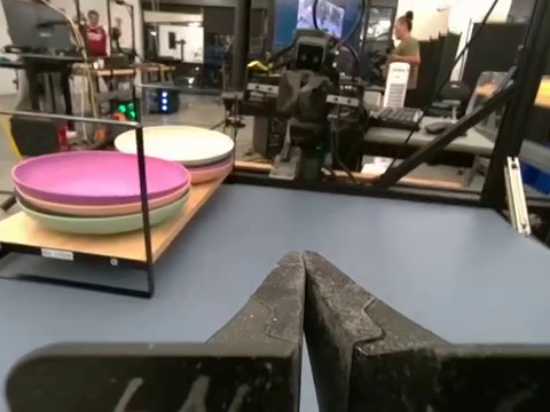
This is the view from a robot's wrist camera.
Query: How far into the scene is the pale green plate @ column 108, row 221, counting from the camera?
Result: About 371 mm.
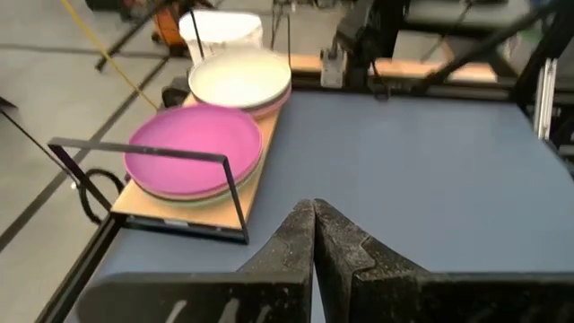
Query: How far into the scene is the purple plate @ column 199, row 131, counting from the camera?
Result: About 475 mm.
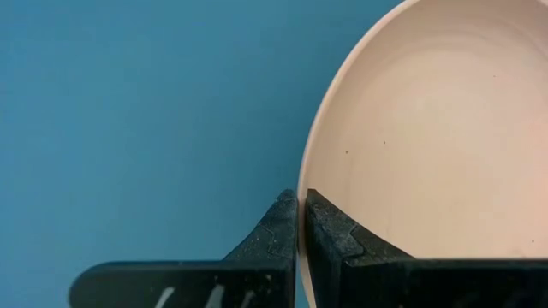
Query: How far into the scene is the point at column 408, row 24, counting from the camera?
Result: About 119 mm.
